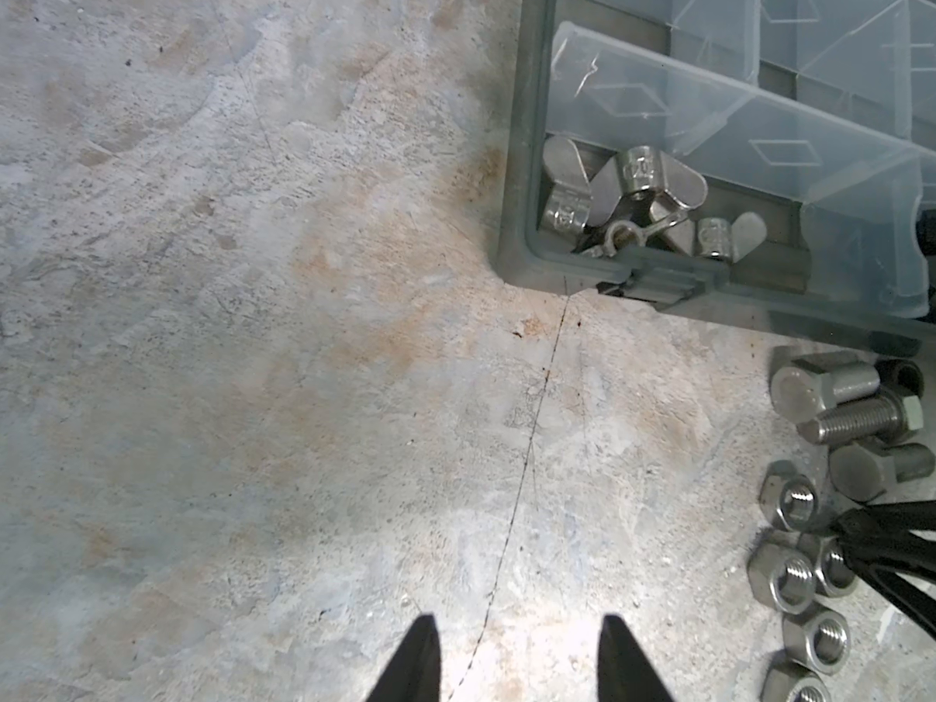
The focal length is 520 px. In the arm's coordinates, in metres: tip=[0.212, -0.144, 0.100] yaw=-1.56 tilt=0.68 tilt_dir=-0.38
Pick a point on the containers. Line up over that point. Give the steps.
Containers: at (792, 129)
Where the gripper would land: (433, 537)
Offset right in the picture ≈ 0.123 m
Offset up in the picture ≈ 0.138 m
Picture right, in the arm's axes = (cos(yaw), sin(yaw)) = (cos(-1.56), sin(-1.56)) = (0.011, -1.000)
Picture up, in the arm's axes = (-sin(yaw), cos(yaw)) = (1.000, 0.011)
Move = offset right · picture right + offset up · picture up = 0.123 · (0.011, -1.000) + 0.138 · (1.000, 0.011) = (0.139, -0.121) m
Goal = tip + move = (0.212, -0.144) + (0.139, -0.121) = (0.351, -0.265) m
Length of the move = √(0.139² + (-0.121)²) = 0.184 m
Lined up to begin with (within 0.02 m)? 0.184 ≥ 0.02, so no
